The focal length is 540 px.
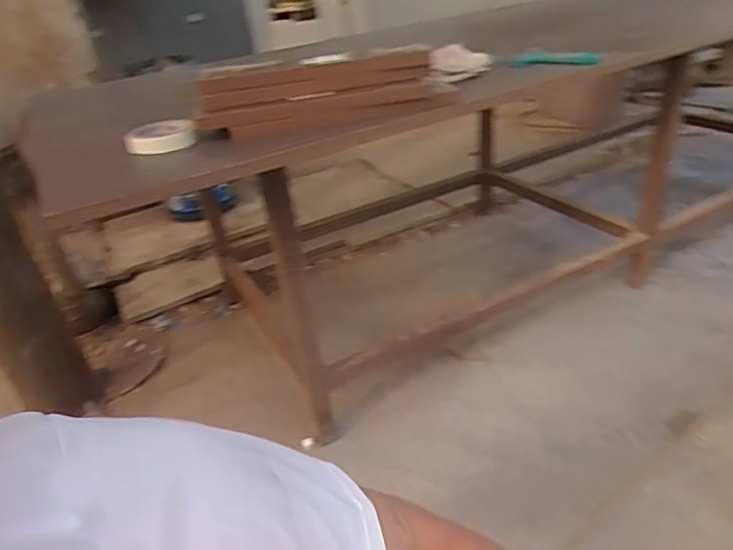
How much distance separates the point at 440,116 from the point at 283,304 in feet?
2.875

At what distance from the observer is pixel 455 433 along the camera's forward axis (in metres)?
1.099

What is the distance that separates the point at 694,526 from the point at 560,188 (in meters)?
1.468

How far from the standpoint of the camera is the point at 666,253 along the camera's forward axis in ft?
5.051

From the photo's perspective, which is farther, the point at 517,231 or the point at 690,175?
the point at 690,175

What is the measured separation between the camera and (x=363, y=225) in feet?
5.586

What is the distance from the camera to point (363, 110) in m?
0.731

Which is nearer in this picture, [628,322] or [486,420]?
[486,420]

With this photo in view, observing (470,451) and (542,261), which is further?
(542,261)

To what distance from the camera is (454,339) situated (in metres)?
1.272

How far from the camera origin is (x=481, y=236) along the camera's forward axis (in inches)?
69.00

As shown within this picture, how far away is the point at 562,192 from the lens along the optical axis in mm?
2105

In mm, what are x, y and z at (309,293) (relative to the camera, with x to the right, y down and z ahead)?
(-165, 54, 1552)

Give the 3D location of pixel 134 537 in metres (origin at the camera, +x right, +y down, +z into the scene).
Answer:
(-0.074, 0.084, 0.172)

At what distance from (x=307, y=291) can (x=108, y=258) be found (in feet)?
2.600

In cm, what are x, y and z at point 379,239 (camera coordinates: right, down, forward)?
(4.1, -11.5, 173.9)

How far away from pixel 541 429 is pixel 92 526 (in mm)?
1050

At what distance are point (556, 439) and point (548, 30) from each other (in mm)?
1025

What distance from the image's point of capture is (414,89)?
759 millimetres

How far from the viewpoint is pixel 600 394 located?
45.18 inches

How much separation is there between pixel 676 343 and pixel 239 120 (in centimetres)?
110.2

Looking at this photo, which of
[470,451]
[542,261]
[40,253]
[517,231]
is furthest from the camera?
[517,231]

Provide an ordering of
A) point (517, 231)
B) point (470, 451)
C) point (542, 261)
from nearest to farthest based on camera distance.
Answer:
point (470, 451) → point (542, 261) → point (517, 231)
